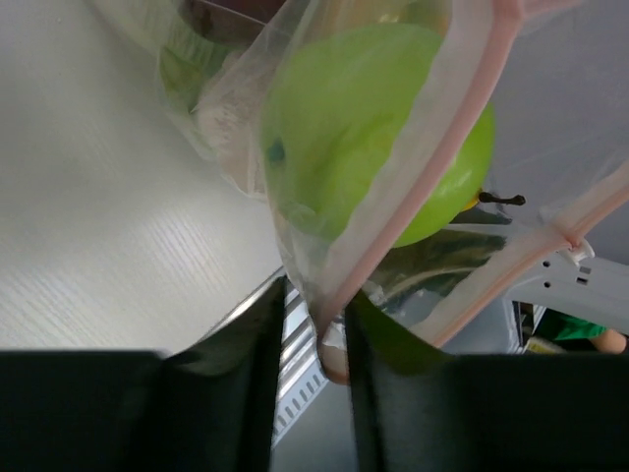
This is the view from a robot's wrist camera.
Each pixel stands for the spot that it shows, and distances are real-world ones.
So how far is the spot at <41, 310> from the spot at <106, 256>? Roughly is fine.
2 inches
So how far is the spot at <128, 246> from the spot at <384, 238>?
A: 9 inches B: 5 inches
A
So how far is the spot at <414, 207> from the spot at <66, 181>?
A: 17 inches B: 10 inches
B
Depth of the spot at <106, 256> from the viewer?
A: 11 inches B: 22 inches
A
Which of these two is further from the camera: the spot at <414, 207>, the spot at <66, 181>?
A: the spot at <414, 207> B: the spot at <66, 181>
B
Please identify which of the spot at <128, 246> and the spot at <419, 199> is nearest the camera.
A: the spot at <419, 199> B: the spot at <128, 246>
A
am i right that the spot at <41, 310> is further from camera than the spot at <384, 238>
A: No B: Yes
B
